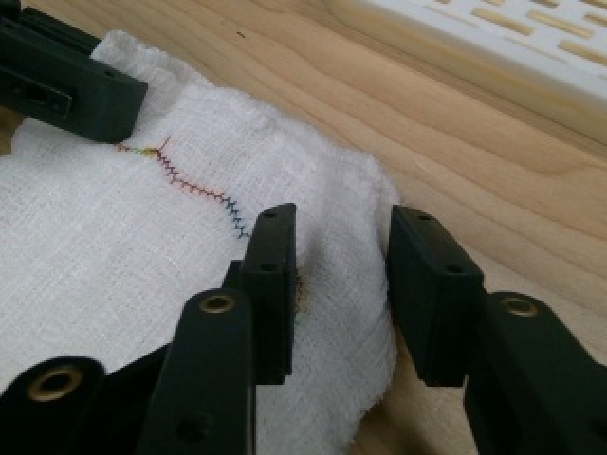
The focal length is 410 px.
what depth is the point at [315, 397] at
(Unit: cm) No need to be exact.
8 centimetres.
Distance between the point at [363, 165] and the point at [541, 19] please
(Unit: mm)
90 millimetres.
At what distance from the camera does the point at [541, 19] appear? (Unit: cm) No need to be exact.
14 centimetres.
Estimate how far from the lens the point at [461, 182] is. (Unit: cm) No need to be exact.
12 centimetres.
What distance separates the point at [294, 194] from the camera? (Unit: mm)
105 millimetres.
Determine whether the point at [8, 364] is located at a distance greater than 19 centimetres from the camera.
No.
